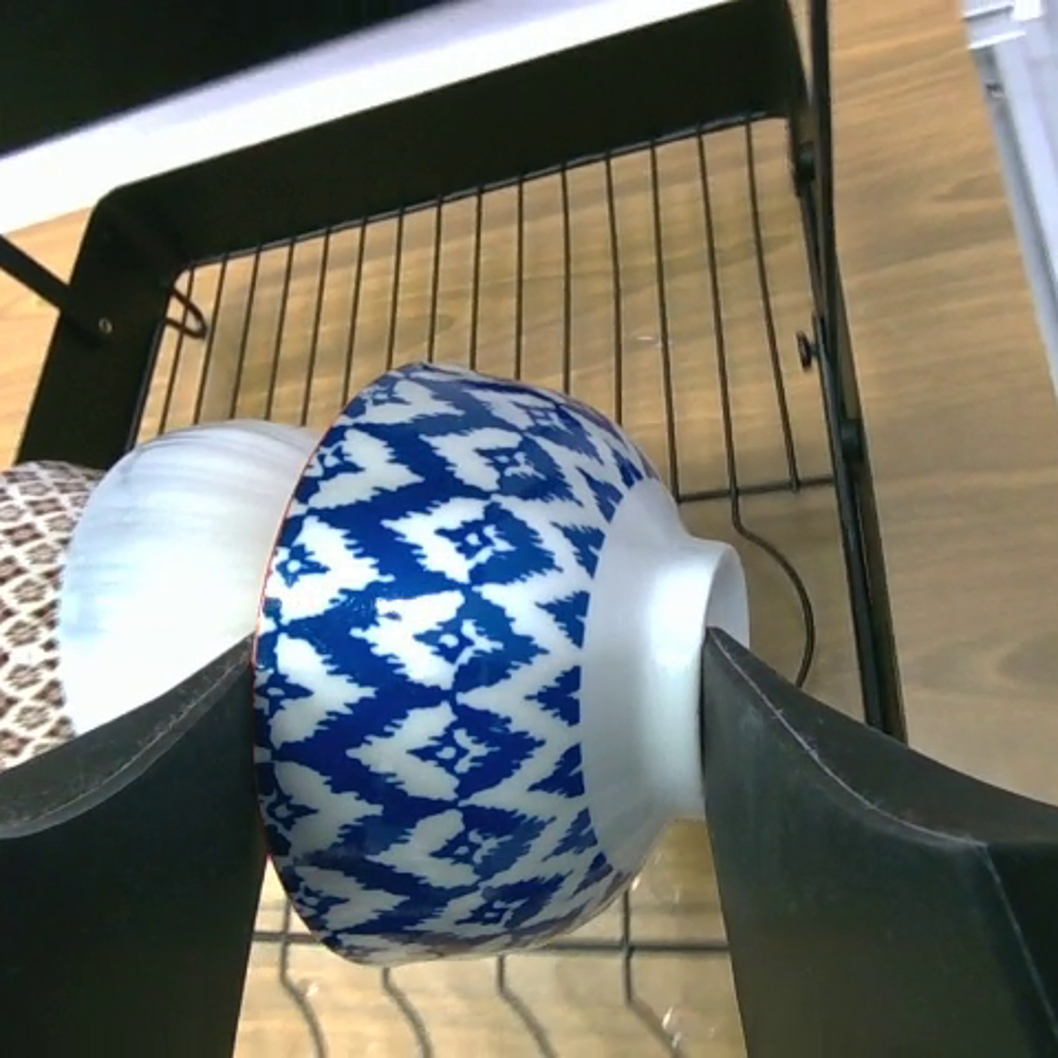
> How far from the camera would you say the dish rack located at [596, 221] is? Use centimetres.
Roughly 35 cm
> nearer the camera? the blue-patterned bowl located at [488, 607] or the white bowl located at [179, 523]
The blue-patterned bowl
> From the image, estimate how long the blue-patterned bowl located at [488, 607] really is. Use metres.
Roughly 0.09 m
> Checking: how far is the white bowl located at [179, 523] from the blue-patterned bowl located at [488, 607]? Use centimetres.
Roughly 11 cm
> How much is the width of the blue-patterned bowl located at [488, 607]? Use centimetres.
Roughly 7 cm
